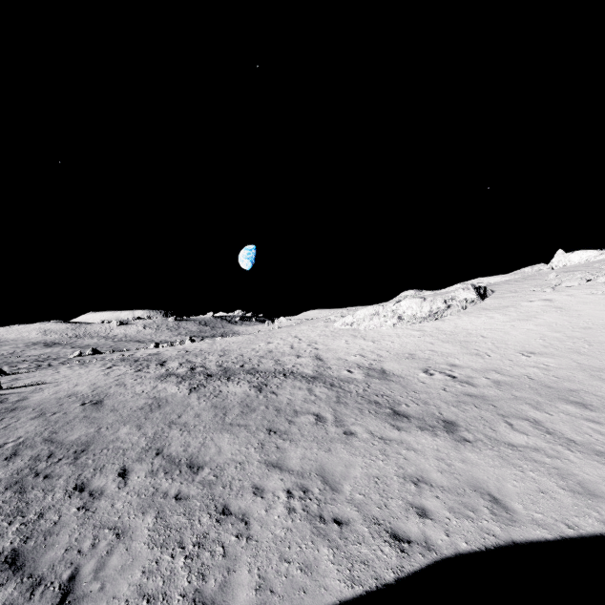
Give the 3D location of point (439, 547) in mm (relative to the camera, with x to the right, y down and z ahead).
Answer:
(2868, 5150, 6405)

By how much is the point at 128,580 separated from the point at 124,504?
231cm

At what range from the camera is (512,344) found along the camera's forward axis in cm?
1955

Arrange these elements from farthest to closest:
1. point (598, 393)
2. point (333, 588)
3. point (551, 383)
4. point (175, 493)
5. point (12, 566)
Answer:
point (551, 383) > point (598, 393) > point (175, 493) > point (12, 566) > point (333, 588)

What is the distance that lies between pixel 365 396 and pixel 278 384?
510 centimetres

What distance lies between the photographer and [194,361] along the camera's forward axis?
27294 millimetres

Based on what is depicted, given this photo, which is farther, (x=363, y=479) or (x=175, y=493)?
(x=363, y=479)

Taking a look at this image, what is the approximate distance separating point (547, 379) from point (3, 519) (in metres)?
20.1

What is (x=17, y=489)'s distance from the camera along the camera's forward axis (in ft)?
26.7

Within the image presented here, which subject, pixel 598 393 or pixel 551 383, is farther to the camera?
pixel 551 383

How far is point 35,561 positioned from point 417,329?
26152 millimetres

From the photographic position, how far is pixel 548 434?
34.3 ft

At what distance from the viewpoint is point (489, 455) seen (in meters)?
9.54

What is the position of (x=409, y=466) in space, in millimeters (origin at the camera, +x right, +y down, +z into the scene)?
(3212, 4929, 9151)

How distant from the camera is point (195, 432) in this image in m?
11.4

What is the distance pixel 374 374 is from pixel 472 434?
7.39 meters

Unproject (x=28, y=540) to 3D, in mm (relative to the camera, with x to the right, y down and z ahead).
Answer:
(-5874, 5114, 6534)

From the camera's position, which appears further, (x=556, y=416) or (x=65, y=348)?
(x=65, y=348)

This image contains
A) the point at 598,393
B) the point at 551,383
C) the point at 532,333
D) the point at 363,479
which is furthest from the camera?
the point at 532,333

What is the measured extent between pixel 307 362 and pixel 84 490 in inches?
609

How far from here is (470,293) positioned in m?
29.5

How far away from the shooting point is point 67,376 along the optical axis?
75.6 ft

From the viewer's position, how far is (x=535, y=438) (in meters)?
10.3
